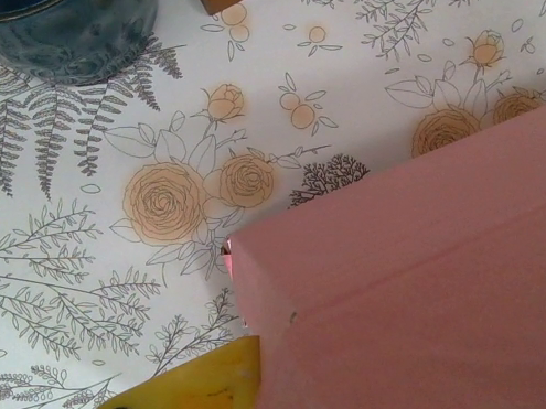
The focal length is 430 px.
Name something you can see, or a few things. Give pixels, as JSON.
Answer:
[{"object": "dark mug", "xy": [24, 1]}]

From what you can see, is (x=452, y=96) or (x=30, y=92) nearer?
(x=30, y=92)

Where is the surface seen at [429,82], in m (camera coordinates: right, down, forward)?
(0.081, -0.064, 0.224)

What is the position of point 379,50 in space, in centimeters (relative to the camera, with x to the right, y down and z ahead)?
(5.5, -7.9, 22.1)

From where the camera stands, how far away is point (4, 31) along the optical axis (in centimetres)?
12.5

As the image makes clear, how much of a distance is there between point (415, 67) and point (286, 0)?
0.075m

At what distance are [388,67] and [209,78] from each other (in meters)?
0.092

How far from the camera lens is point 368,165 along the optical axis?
0.725 feet

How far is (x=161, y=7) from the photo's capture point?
0.208 meters

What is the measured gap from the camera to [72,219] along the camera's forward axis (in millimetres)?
204

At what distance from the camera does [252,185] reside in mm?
214

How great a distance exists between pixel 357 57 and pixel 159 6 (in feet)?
0.336

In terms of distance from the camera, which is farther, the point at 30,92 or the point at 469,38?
the point at 469,38

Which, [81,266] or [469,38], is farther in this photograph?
[469,38]

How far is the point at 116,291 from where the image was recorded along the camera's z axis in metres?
0.207

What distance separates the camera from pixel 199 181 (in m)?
0.211

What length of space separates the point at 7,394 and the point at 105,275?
2.89 inches

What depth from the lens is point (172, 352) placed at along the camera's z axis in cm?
21.0
